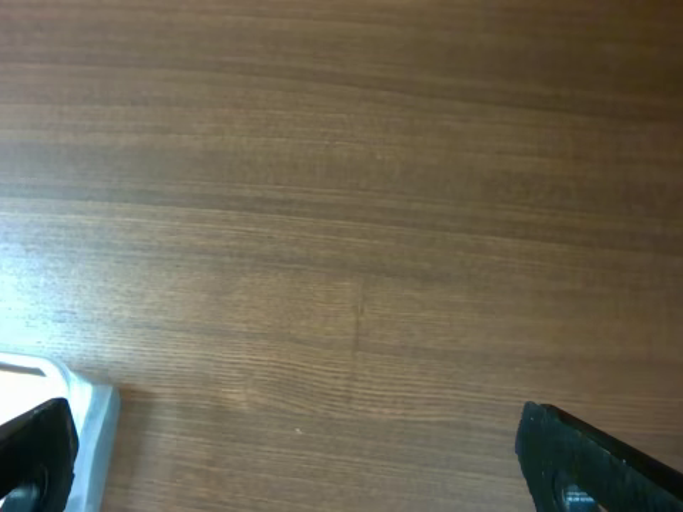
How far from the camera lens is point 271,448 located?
1.036 feet

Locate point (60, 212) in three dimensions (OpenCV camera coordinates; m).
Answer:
(-0.230, -0.035, 0.360)

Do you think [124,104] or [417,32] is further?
[417,32]

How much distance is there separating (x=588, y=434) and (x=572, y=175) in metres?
0.356

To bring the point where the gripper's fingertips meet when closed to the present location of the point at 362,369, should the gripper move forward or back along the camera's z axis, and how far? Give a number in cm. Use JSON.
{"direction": "forward", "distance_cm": 24.0}

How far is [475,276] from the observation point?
0.359 m

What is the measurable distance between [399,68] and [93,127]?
27.3cm

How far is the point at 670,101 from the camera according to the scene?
1.358 ft

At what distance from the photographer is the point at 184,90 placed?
39.9 cm

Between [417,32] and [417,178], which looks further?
[417,32]

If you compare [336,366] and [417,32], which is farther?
[417,32]

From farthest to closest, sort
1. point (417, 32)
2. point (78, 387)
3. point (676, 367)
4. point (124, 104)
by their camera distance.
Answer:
point (417, 32) → point (124, 104) → point (676, 367) → point (78, 387)

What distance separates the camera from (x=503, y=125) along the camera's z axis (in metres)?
0.400

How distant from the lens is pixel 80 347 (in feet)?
1.081

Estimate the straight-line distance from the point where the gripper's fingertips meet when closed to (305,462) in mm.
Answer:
245

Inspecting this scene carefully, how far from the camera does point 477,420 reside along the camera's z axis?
1.076ft

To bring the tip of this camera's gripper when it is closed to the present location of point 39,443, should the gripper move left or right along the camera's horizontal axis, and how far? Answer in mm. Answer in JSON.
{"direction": "left", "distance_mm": 46}

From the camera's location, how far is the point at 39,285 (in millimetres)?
342

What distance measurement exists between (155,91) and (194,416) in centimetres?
27.7

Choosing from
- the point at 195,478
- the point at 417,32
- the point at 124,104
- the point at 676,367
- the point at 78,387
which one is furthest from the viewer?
the point at 417,32

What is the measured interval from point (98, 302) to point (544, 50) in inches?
17.17

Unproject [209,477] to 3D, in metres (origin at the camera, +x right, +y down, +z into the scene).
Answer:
(-0.090, 0.151, 0.308)

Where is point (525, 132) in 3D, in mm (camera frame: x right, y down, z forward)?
(154, -104, 398)

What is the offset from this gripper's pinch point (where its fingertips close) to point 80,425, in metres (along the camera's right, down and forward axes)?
(-0.155, 0.071, 0.180)

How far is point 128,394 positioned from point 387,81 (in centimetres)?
33.0

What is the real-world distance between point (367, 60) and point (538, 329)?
0.876ft

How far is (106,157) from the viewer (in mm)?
377
